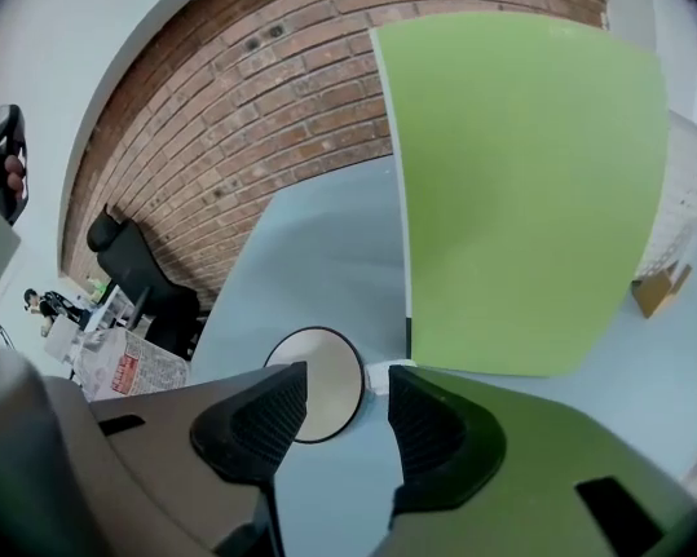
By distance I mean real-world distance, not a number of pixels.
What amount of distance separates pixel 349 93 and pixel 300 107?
0.143m

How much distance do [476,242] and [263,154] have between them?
678mm

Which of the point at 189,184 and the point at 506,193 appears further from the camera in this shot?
the point at 189,184

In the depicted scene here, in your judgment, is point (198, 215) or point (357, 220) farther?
point (198, 215)

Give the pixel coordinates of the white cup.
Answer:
(325, 383)

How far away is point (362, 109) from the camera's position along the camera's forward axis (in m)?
0.432

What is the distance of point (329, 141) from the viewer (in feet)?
1.666

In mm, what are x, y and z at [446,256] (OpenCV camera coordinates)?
(56, -12, 105)

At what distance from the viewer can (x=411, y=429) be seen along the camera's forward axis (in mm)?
73

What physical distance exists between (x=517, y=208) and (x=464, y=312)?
0.074m

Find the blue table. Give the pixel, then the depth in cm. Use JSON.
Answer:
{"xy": [317, 260], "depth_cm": 33.6}

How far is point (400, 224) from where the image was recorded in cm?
33.0

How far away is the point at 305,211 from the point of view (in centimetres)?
46.4

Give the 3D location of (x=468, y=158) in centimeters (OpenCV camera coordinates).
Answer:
(5.5, -5.4, 7.2)

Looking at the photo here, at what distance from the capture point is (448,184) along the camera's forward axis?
8.2 cm

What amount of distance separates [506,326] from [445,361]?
0.209 feet

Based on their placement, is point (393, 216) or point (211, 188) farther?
point (211, 188)

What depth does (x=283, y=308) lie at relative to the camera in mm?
293

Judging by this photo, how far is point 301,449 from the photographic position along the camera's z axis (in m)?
0.165

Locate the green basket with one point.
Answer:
[523, 195]
